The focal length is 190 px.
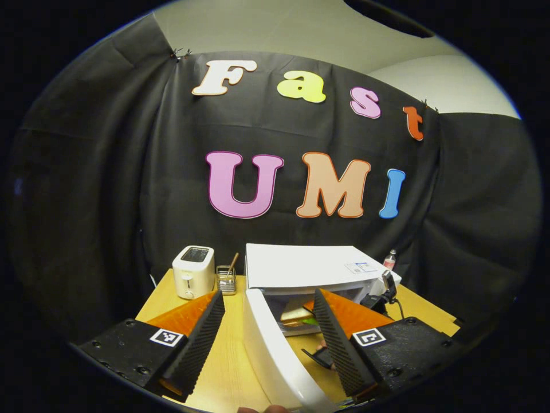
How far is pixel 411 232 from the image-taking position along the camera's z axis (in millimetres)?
876

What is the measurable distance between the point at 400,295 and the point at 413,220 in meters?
0.538

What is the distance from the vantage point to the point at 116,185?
18.47 inches

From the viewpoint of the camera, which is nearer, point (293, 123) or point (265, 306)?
point (265, 306)

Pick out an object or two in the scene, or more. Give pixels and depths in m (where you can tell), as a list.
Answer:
- wooden counter [230, 350]
- microwave door [276, 358]
- small wire holder [227, 282]
- white toaster [193, 272]: 0.478 m

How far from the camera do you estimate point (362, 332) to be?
6.4 centimetres

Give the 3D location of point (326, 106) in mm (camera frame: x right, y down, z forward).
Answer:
(238, -523, 705)

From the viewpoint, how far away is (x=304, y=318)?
328mm

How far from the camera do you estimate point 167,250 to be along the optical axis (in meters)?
0.674

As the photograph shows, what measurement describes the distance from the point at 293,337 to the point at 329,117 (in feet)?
3.095

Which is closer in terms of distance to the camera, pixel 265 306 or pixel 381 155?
pixel 265 306

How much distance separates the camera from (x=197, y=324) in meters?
0.081

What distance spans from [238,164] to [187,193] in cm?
24.3

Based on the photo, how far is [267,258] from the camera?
0.449 metres

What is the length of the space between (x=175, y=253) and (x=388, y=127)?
128.4cm

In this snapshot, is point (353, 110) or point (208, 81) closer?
point (208, 81)

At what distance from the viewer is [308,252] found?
51.8 centimetres

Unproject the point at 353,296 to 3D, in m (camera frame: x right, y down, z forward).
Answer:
(0.209, 0.266, 0.399)
